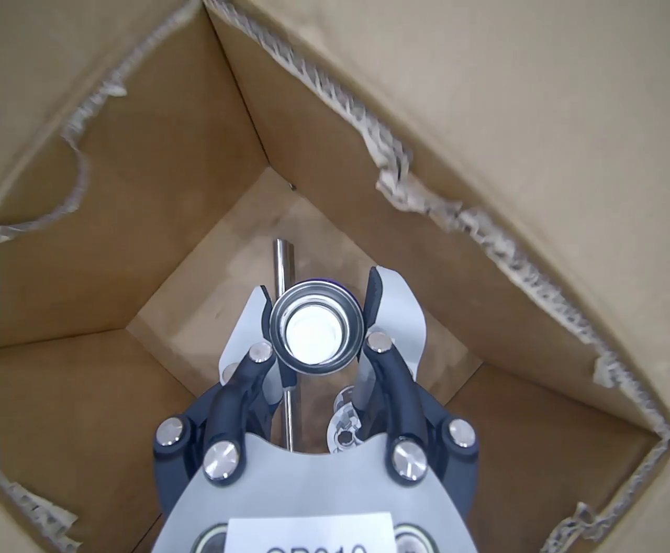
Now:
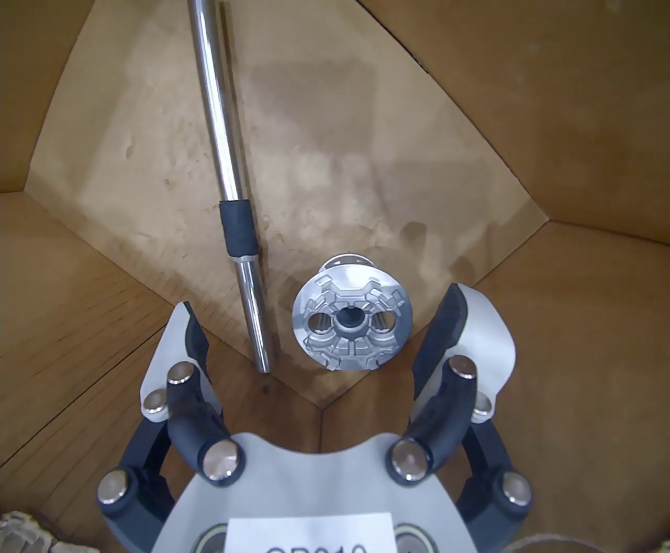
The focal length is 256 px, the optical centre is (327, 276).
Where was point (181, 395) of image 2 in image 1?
on the gripper
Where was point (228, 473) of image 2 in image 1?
on the gripper
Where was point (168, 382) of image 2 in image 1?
on the gripper
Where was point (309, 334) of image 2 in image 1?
[336, 447]
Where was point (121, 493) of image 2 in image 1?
on the gripper
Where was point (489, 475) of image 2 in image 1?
on the gripper
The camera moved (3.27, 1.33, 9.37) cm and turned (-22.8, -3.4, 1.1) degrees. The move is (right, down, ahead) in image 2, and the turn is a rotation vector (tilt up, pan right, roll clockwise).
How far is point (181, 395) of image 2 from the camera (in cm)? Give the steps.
In image 1: it moves with the camera, so can't triangulate
Depth by eye: about 7.7 cm
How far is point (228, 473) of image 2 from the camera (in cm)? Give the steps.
In image 1: it moves with the camera, so can't triangulate
Depth by eye: about 6.0 cm
